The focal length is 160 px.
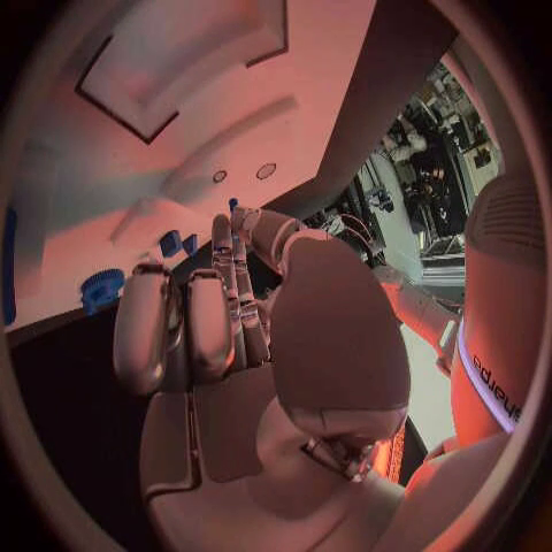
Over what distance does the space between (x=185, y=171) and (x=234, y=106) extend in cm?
5.2

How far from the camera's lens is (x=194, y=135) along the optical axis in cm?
7.2

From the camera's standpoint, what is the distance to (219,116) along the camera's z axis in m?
0.070

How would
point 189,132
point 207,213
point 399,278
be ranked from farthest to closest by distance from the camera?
point 399,278, point 207,213, point 189,132

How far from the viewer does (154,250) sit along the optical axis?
0.160 metres

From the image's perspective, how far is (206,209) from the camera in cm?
15.8

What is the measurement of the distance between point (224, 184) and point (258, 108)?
69 mm

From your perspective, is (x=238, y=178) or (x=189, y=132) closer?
(x=189, y=132)

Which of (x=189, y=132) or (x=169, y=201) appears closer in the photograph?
(x=189, y=132)

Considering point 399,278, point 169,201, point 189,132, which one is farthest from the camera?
point 399,278

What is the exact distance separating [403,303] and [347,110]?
46.2 cm

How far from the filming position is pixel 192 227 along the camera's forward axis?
17.2 centimetres

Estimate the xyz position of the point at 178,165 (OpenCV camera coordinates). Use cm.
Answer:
(-6.4, -6.0, 8.5)

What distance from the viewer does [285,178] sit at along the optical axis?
19.5cm

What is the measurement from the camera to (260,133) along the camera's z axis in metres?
0.098

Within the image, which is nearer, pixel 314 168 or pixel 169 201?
pixel 169 201

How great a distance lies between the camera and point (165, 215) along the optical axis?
0.121 m

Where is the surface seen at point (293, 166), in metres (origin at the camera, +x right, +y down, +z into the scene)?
(0.027, -0.108, 0.174)

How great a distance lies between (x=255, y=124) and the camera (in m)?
0.088

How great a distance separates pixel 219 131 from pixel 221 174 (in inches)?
1.56

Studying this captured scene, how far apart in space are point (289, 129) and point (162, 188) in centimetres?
10.8

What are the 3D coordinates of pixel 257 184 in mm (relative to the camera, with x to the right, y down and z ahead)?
(-18, -84, 169)

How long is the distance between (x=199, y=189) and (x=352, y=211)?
549 mm
